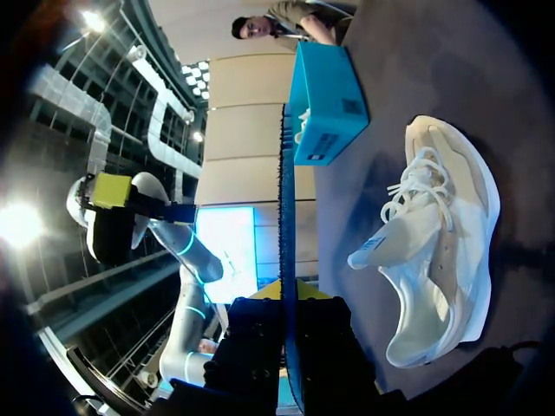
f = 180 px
**Question:** Estimate depth: the surface at (162, 205). Measure in centimeters.
**Answer:** About 19.0 cm from the camera.

**Question:** Could you check if the surface at (150, 112) is closer to the camera than 170 cm? Return a boolean.
**Answer:** false

**Question:** What depth would a depth sensor at the camera report for the surface at (345, 191) (centimeters)?
**Answer:** It's about 54.4 cm away.

**Question:** Figure out whether the surface at (191, 141) or the surface at (379, 276) is nearer the camera.
**Answer:** The surface at (379, 276), it seems.

